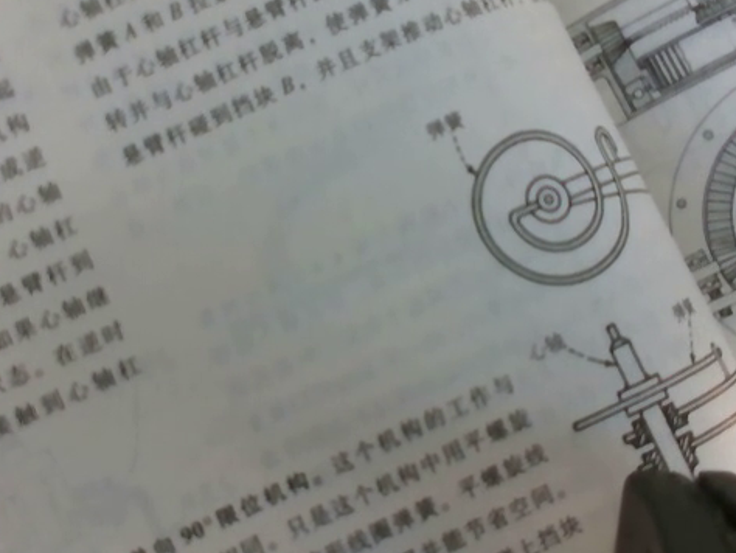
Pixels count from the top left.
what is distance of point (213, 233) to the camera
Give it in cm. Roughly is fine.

about 14 cm

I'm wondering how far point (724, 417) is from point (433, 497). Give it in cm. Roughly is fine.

about 5 cm

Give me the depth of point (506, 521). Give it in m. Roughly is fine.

about 0.14 m

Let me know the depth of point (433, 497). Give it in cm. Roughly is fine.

about 13 cm

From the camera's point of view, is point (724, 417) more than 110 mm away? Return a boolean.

true

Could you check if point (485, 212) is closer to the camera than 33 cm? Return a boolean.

true

